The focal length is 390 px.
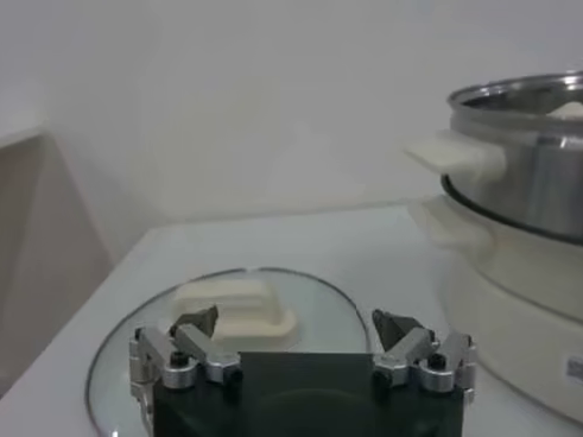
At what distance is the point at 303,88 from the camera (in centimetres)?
61.9

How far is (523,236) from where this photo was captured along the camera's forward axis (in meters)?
0.255

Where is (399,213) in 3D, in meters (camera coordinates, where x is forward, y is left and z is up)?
(0.644, -0.177, 0.009)

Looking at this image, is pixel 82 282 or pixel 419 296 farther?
pixel 82 282

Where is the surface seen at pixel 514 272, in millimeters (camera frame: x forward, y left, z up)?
(279, -159, -38)

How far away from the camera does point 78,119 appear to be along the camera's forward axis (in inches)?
25.96

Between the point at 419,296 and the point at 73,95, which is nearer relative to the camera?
the point at 419,296

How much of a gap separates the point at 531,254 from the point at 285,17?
486 millimetres

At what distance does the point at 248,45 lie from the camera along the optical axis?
0.600 meters

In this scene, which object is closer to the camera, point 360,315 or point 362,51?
point 360,315

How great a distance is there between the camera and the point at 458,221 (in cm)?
30.7

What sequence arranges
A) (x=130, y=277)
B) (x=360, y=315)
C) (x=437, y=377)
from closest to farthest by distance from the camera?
(x=437, y=377) → (x=360, y=315) → (x=130, y=277)

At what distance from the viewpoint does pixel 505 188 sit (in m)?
0.262

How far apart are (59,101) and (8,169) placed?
176 millimetres

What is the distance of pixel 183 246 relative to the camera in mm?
629

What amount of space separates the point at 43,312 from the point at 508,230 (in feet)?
2.980

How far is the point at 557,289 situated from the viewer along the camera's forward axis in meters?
0.256

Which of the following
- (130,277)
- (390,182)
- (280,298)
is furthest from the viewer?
(390,182)

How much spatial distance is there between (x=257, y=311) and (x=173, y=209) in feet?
1.275

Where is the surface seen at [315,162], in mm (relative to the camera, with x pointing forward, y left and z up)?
(665, -40, 95)

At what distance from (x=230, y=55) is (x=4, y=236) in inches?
22.90

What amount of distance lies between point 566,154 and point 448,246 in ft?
0.332

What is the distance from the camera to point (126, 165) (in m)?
0.687
